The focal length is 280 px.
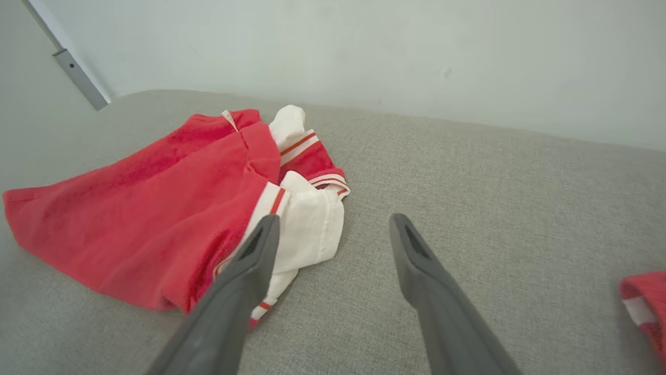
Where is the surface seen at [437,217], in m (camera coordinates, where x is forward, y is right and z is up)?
(0.245, 0.093, -0.027)

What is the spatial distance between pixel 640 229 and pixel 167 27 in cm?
87.0

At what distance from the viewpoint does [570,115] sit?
1.378 feet

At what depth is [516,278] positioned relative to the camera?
19.9cm

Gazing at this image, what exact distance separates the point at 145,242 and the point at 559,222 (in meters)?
0.37

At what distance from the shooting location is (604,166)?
0.909 ft

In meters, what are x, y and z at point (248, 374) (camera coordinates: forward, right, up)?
(0.184, -0.057, -0.126)

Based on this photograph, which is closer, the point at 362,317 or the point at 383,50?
the point at 362,317

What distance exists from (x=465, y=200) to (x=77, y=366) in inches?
13.86

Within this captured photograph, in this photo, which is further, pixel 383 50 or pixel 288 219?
pixel 383 50

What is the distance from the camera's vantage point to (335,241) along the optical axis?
21.6 cm

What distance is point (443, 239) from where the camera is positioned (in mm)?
228

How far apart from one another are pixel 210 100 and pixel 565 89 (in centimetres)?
57.1

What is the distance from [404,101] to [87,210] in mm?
500

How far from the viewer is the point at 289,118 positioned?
274 mm

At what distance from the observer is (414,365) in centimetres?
17.1

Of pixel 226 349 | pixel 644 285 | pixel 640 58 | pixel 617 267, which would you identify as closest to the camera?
pixel 226 349

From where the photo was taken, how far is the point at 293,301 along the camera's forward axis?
209mm

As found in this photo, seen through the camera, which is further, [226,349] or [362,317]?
[362,317]

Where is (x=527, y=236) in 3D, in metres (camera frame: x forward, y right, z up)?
(0.221, 0.161, -0.041)

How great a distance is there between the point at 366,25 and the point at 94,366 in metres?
0.54

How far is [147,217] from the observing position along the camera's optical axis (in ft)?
0.92

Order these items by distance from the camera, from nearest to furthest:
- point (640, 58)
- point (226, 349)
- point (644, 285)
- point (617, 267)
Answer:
point (226, 349), point (644, 285), point (617, 267), point (640, 58)
